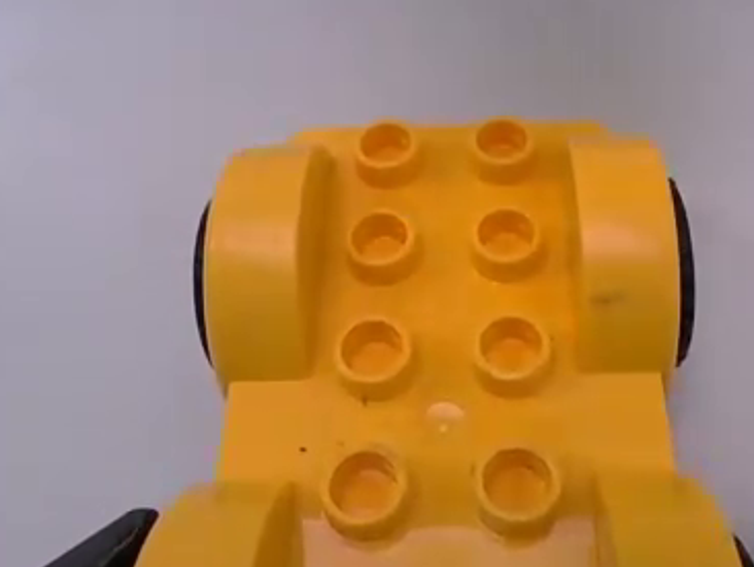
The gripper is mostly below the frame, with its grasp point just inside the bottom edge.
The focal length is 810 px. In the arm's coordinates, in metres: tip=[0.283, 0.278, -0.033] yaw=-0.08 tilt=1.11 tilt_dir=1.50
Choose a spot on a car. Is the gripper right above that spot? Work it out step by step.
Car: at (446, 351)
Where the gripper would land: (476, 553)
Gap right in the image ≈ -0.004 m
Gap up in the image ≈ 0.019 m
Image right, in the arm's axes = (cos(yaw), sin(yaw)) = (cos(-0.08), sin(-0.08)) = (0.997, -0.080)
Image up, in the arm's axes = (-sin(yaw), cos(yaw)) = (0.080, 0.997)
Move = gap right × image right + gap up × image up = -0.004 × (0.997, -0.080) + 0.019 × (0.080, 0.997) = (-0.002, 0.019) m
New position = tip + move = (0.283, 0.278) + (-0.002, 0.019) = (0.281, 0.297) m
Distance to move = √((-0.002)² + 0.019²) = 0.019 m
Lined up (within 0.02 m)? 0.019 < 0.02, so yes
